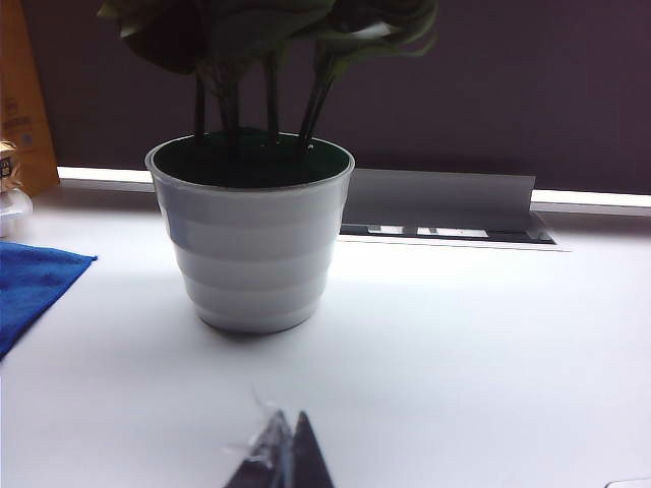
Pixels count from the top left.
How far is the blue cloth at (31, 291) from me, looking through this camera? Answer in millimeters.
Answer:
roughly 417 mm
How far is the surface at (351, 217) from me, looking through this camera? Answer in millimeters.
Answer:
roughly 600 mm
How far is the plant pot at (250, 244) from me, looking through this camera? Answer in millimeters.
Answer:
roughly 324 mm
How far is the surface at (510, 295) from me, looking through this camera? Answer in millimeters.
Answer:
roughly 447 mm
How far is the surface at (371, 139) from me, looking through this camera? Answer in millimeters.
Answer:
roughly 636 mm
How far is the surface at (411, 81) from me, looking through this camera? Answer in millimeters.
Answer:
roughly 601 mm
